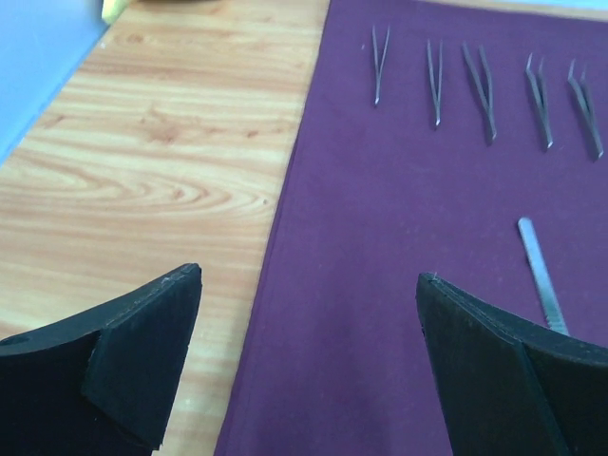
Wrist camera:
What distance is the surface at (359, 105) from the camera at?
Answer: 31 centimetres
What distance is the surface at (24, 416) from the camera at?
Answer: 6 centimetres
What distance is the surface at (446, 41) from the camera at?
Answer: 37 centimetres
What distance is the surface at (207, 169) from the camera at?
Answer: 28 centimetres
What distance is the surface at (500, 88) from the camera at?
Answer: 33 centimetres
